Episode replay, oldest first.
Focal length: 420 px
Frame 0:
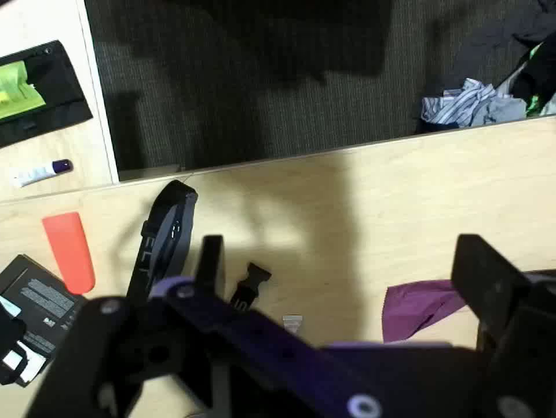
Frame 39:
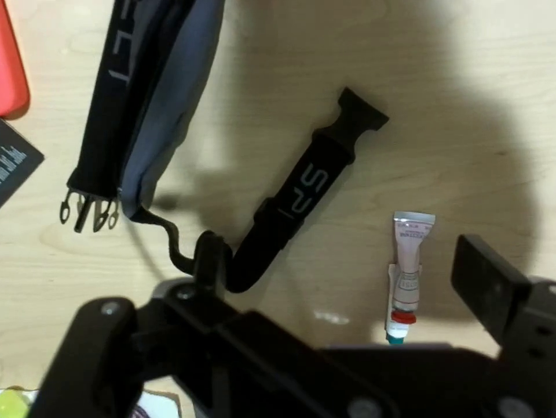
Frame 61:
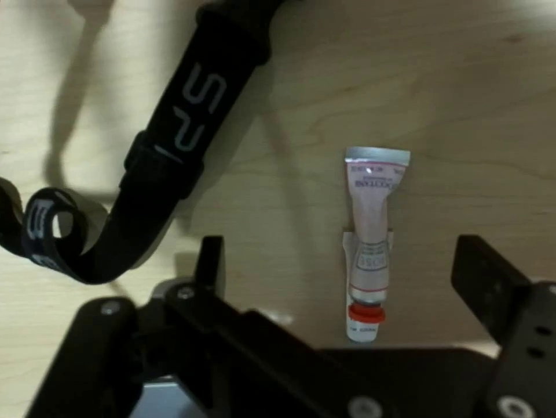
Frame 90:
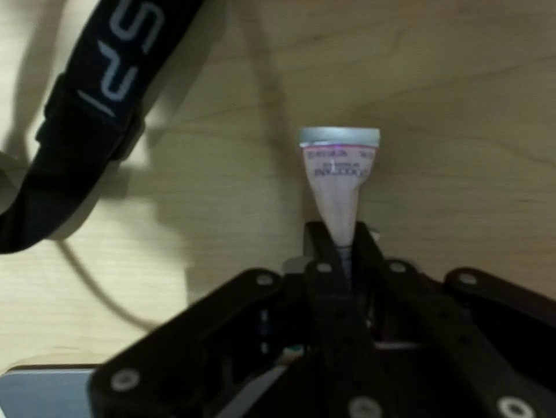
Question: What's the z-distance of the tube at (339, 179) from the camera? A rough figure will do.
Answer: I'd say 154 millimeters.

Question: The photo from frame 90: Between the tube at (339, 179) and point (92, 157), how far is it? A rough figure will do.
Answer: Estimated: 92 millimeters.

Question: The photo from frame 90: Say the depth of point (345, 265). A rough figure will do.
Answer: Roughly 159 millimeters.

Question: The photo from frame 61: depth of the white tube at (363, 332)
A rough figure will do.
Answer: About 225 millimeters from the camera.

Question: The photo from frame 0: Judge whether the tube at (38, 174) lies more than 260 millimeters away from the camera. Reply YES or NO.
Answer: YES

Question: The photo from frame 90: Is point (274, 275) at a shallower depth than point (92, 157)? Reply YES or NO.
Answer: YES

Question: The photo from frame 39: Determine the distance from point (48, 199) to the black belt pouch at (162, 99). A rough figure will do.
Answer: Just about 133 millimeters.

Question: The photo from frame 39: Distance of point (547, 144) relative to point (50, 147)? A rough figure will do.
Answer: My estimate is 333 millimeters.

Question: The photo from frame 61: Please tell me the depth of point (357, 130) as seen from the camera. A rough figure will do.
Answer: Roughly 190 millimeters.

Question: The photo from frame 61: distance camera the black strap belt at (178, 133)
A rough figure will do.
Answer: Approximately 174 millimeters.

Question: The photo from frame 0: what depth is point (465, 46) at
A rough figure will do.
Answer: About 1394 millimeters from the camera.

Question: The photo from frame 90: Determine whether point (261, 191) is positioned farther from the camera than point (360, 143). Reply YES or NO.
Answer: YES

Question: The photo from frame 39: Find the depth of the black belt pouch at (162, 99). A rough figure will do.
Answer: About 243 millimeters.

